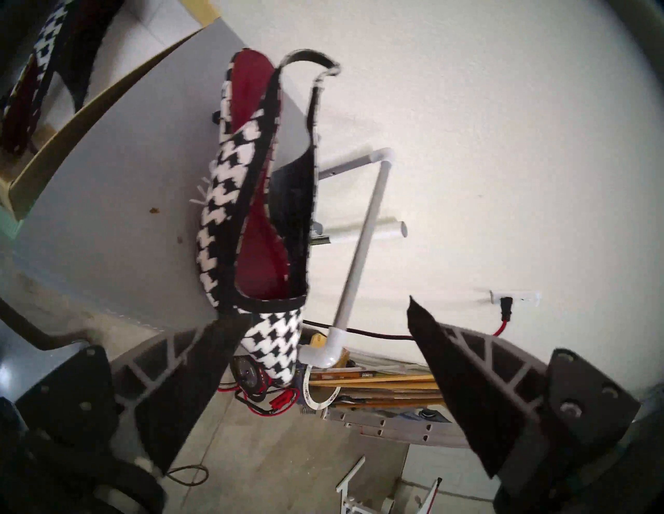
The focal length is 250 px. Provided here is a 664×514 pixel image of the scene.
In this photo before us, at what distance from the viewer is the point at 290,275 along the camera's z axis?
0.743 ft

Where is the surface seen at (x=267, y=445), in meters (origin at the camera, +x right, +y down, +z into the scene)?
(-0.369, 1.168, 1.375)

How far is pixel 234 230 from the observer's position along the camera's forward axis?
16.0 cm

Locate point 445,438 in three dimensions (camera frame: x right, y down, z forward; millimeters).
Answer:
(695, 1110, 1319)

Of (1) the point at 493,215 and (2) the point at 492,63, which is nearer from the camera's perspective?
(2) the point at 492,63

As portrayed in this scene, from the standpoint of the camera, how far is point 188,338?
0.076 m

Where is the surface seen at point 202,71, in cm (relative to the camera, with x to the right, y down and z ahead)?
(-10.9, -15.6, 19.3)

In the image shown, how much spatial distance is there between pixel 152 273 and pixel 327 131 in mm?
320

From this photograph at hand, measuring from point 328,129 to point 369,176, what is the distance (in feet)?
0.333

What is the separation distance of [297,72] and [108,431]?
1.275ft

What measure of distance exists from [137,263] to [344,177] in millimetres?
356

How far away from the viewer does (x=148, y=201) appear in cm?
15.0

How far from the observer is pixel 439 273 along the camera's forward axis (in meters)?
0.571

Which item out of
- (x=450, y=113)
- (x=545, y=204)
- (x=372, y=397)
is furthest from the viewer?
(x=372, y=397)

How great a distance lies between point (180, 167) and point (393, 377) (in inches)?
54.65

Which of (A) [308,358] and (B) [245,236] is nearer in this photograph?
(B) [245,236]

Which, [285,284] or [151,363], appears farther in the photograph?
[285,284]

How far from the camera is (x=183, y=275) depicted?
16.3 cm

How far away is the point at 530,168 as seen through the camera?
307mm

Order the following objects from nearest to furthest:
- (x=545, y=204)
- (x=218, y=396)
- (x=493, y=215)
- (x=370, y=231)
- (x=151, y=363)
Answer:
(x=151, y=363) → (x=370, y=231) → (x=545, y=204) → (x=493, y=215) → (x=218, y=396)

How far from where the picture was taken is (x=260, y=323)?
0.580ft

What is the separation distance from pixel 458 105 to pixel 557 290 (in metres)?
0.466

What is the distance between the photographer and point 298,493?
154.0 centimetres
